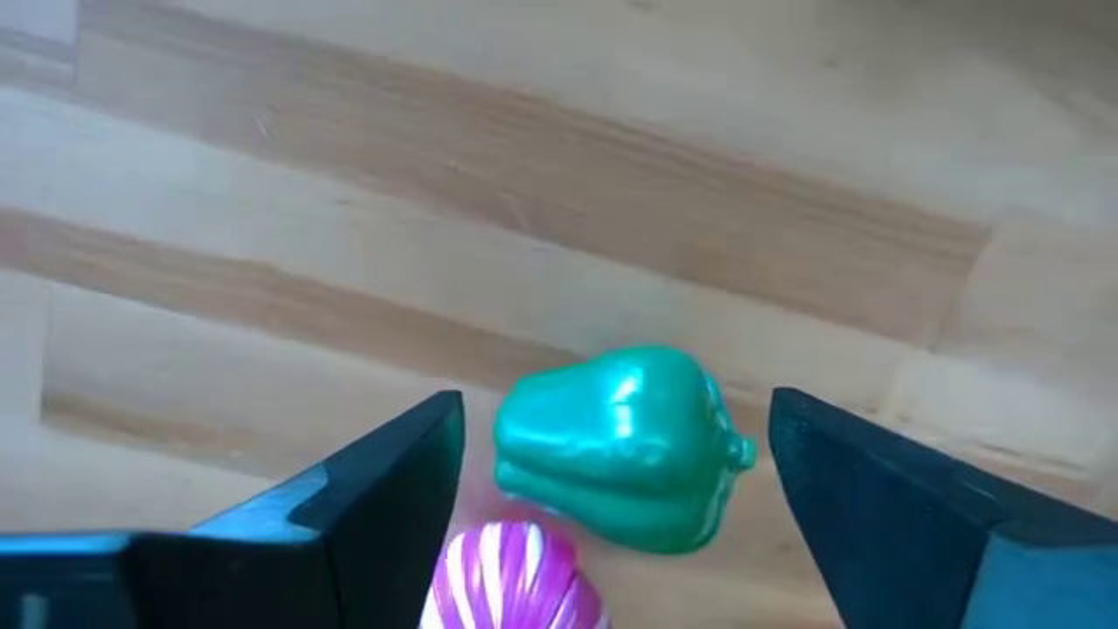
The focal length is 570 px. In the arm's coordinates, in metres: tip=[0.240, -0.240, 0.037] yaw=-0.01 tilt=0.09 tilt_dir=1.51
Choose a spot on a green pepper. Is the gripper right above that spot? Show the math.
Green pepper: pixel (621, 446)
Spot straight below the gripper: (619, 414)
Offset right in the image: about 0.000 m
Offset up in the image: about -0.003 m
Image right, in the arm's axes = (cos(yaw), sin(yaw)) = (cos(-0.01), sin(-0.01)) = (1.000, -0.010)
Image up, in the arm's axes = (-sin(yaw), cos(yaw)) = (0.010, 1.000)
Move = offset right * image right + offset up * image up = 0.000 * (1.000, -0.010) + (-0.003) * (0.010, 1.000) = (0.000, -0.003) m
Goal = tip + move = (0.240, -0.240) + (0.000, -0.003) = (0.240, -0.243) m
Distance to move = sqrt(0.000^2 + (-0.003)^2) = 0.003 m
Lined up (within 0.02 m)? 0.003 < 0.02, so yes
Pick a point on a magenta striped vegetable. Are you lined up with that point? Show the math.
Magenta striped vegetable: pixel (510, 579)
Spot straight below the gripper: (619, 414)
Offset right in the image: about -0.023 m
Offset up in the image: about -0.046 m
Image right, in the arm's axes = (cos(yaw), sin(yaw)) = (cos(-0.01), sin(-0.01)) = (1.000, -0.010)
Image up, in the arm's axes = (-sin(yaw), cos(yaw)) = (0.010, 1.000)
Move = offset right * image right + offset up * image up = -0.023 * (1.000, -0.010) + (-0.046) * (0.010, 1.000) = (-0.023, -0.046) m
Goal = tip + move = (0.240, -0.240) + (-0.023, -0.046) = (0.217, -0.286) m
Distance to move = sqrt((-0.023)^2 + (-0.046)^2) = 0.051 m
Lined up (within 0.02 m)? 0.051 >= 0.02, so no
